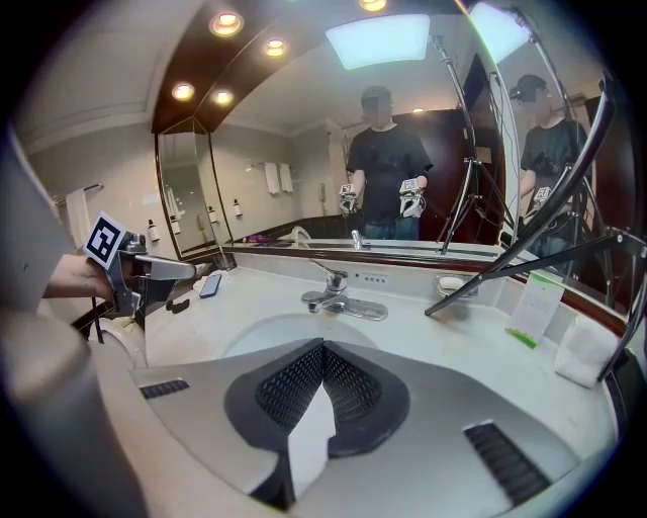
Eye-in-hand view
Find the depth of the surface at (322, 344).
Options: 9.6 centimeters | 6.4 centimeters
9.6 centimeters
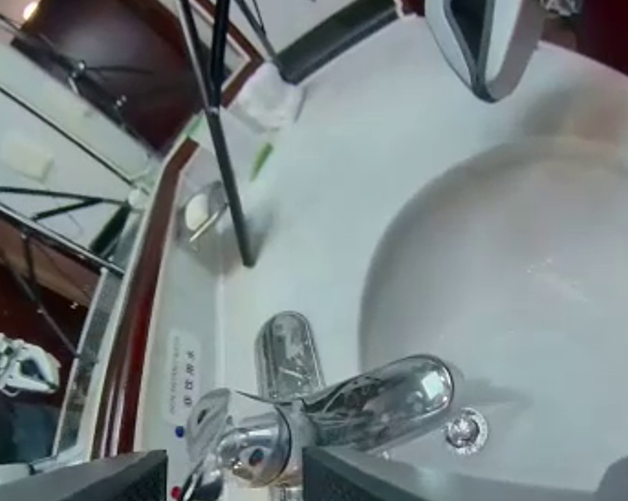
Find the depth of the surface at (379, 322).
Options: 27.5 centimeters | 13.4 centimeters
27.5 centimeters
